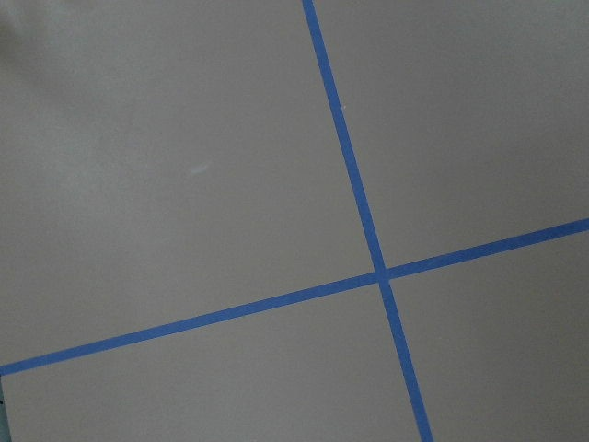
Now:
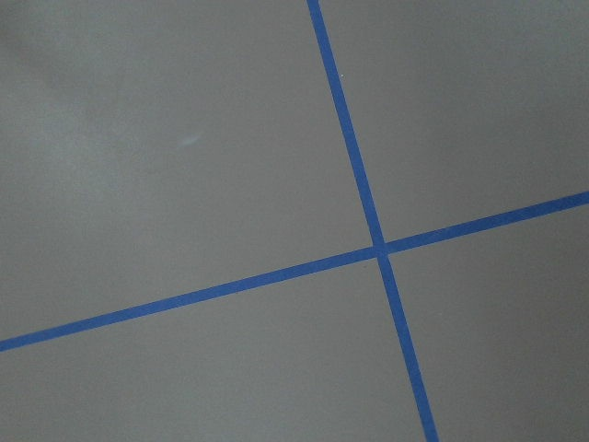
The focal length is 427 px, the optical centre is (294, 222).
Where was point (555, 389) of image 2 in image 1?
[548, 409]
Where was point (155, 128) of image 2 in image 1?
[166, 157]
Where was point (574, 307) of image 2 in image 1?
[566, 330]
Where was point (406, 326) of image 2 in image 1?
[406, 348]
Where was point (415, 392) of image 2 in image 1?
[415, 411]
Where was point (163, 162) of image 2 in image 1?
[174, 190]
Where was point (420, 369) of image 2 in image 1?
[419, 389]
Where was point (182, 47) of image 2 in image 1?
[192, 80]
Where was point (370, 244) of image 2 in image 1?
[372, 270]
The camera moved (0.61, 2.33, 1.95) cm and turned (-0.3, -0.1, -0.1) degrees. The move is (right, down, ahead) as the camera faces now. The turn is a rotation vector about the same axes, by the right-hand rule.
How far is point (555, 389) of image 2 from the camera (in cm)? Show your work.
Match in image 1: (548, 409)
Lens distortion: small
Corrected for the turn = (548, 409) rotated by (0.3, 0.1, 0.1) degrees = (548, 407)
Shift in y = 407 - 389 = 18 px
Pixels from centre = 407 - 222 = 185 px
Depth = (focal length * move down - pixels from centre * move ahead) / shift = (427 * 2.33 - 185 * 1.95) / 18 = (994.91 - 360.75) / 18 = 634.16 / 18 = 35.2 cm
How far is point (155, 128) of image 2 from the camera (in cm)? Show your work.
Match in image 1: (166, 157)
Lens distortion: small
Corrected for the turn = (166, 157) rotated by (0.3, 0.1, 0.1) degrees = (167, 155)
Shift in y = 155 - 128 = 27 px
Pixels from centre = 155 - 222 = -67 px
Depth = (focal length * move down - pixels from centre * move ahead) / shift = (427 * 2.33 - (-67) * 1.95) / 27 = (994.91 - (-130.65)) / 27 = 1125.56 / 27 = 41.7 cm
